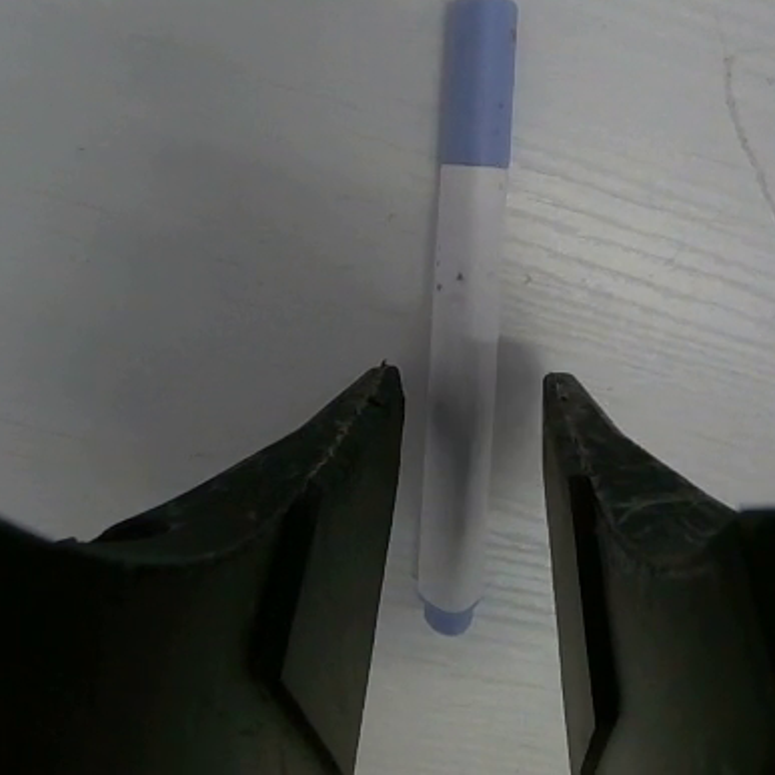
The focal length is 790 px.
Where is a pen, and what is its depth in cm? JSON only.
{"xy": [469, 315], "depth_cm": 15.0}
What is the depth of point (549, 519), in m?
0.150
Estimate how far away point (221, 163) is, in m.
0.146
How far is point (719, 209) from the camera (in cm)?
15.9
